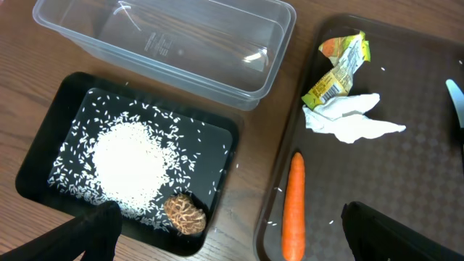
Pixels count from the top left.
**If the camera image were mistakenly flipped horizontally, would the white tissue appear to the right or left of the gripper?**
Left

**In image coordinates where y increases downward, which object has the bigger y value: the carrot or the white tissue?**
The carrot

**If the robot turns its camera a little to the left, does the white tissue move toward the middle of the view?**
No

